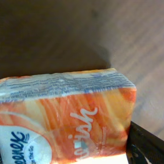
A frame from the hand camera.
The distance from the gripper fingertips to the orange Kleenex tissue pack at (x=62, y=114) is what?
Roughly 3.1 centimetres
